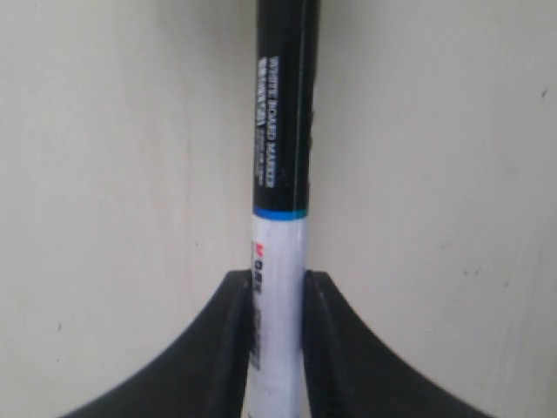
Prompt: Can you see a marker? (yes/no)
Response: Yes.

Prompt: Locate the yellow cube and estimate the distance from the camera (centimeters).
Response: Yellow cube not found.

